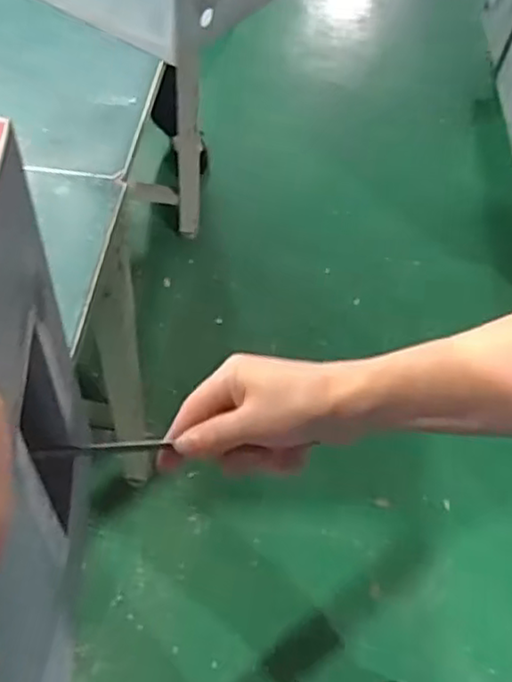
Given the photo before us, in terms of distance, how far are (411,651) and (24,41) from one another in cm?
104.9

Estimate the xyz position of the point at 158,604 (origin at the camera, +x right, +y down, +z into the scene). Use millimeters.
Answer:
(-158, 402, 1126)

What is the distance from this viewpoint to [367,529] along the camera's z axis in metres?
1.24

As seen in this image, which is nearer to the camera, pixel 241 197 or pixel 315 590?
pixel 315 590

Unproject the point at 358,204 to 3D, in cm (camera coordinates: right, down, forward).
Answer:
(23.6, -32.1, 158.8)

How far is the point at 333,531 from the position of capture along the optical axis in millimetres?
1240

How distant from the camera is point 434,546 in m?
1.24

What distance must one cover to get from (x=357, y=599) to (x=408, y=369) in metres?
0.90

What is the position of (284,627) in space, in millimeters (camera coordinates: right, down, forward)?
(37, 430, 1145)

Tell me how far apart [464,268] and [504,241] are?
112 mm

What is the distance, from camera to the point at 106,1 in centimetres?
75.8

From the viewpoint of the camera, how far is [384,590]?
1.19 meters

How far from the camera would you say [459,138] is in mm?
1666

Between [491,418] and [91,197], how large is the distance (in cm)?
41.4

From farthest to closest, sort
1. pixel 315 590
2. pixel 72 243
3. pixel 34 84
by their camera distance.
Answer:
pixel 315 590 → pixel 34 84 → pixel 72 243

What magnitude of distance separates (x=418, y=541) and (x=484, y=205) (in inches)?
30.40

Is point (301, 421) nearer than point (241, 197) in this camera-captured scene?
Yes

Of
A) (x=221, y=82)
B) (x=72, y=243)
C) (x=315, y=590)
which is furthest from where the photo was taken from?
(x=221, y=82)

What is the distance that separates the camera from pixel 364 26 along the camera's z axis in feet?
6.72

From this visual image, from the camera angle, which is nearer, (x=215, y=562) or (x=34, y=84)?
(x=34, y=84)

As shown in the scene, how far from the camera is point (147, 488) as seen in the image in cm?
122.2

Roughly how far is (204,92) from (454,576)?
3.851 feet

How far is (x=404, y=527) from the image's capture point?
124.4 cm
